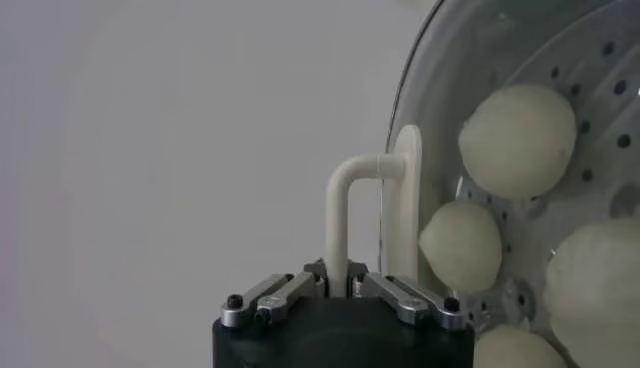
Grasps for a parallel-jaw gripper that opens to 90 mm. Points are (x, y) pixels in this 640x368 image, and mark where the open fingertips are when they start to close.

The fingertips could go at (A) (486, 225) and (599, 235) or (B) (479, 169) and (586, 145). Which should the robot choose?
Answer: B

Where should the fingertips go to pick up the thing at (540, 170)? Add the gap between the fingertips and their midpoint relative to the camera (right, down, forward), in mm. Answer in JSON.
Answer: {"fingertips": [[500, 199], [539, 75]], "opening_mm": 87, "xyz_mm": [135, -30, 224]}

